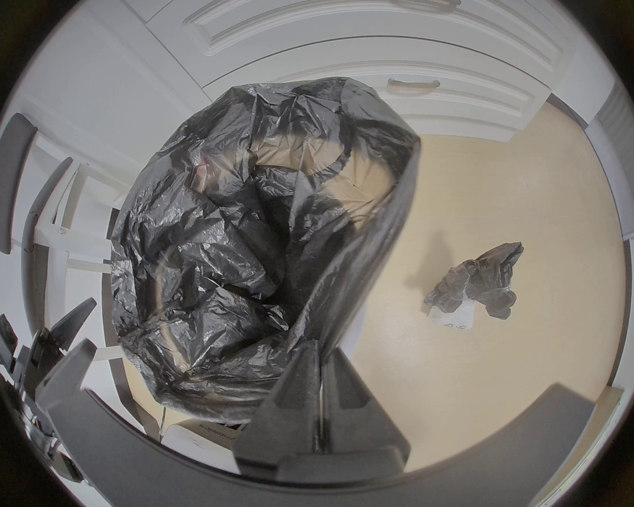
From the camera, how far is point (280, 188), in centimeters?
14.3 centimeters
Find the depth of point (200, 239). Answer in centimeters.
15.0 centimeters
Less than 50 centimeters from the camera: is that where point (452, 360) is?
yes
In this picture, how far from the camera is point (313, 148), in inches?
4.3 inches
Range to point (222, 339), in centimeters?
14.7 centimeters
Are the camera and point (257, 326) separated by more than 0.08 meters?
yes
